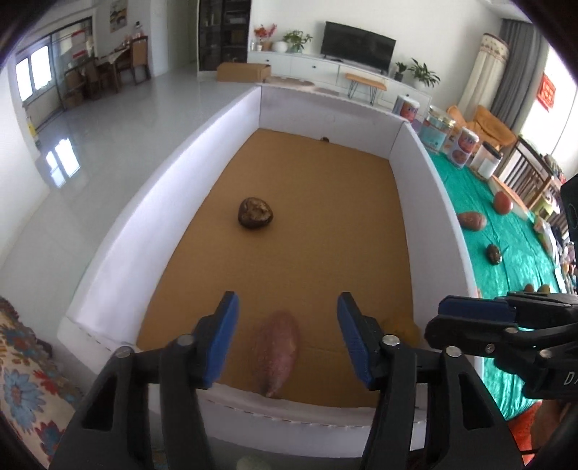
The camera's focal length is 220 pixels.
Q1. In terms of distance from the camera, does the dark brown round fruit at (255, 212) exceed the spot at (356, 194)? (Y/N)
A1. N

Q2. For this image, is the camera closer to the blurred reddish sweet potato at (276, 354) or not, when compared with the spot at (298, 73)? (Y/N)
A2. Y

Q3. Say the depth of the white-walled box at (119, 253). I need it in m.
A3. The depth is 0.14 meters.

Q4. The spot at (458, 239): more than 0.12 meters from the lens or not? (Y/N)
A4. Y

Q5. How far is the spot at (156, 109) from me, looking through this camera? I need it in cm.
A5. Roughly 174 centimeters.

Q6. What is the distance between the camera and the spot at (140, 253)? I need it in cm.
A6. I'd say 17 centimeters.

